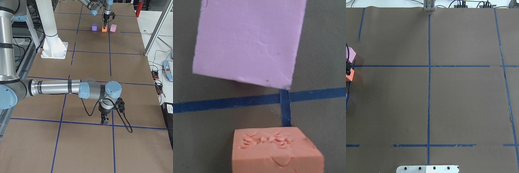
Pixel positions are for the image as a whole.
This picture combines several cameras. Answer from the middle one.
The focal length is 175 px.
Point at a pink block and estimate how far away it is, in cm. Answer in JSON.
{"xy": [248, 37], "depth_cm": 10.6}
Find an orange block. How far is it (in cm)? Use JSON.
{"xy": [276, 152], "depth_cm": 12.0}
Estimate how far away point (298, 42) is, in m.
0.11
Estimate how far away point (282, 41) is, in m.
0.11
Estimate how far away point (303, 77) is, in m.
0.17
